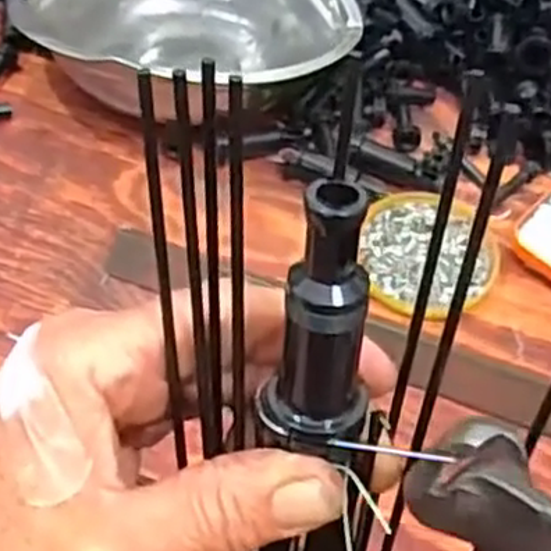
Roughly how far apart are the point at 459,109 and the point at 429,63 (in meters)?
0.038

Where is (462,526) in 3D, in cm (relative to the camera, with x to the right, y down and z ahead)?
(4.3, 5.8, 21.6)

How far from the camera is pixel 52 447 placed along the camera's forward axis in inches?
8.50

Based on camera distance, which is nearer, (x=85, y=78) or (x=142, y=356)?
(x=142, y=356)

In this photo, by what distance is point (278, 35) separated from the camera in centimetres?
65.8

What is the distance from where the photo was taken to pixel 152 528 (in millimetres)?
209

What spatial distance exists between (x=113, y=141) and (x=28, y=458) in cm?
40.3

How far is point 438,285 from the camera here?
0.539 meters

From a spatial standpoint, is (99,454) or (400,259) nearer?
(99,454)

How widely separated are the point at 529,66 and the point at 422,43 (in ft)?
0.240

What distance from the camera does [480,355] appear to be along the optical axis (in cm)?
51.6

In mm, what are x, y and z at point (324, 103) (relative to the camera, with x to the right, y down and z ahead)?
(33, -114, 603)

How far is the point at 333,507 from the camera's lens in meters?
0.220

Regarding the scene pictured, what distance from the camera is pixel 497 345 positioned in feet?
1.717

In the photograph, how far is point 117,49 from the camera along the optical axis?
2.088ft

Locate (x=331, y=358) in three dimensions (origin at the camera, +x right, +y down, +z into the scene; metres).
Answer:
(0.013, 0.019, 0.209)

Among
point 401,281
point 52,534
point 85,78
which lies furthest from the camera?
point 85,78

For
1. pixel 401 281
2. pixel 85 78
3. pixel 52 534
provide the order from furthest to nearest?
1. pixel 85 78
2. pixel 401 281
3. pixel 52 534

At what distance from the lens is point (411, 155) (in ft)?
1.934

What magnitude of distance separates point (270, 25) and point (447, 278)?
0.239 meters

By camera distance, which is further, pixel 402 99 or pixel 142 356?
pixel 402 99

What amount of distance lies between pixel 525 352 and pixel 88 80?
0.322 metres

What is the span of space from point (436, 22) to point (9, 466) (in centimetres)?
50.1
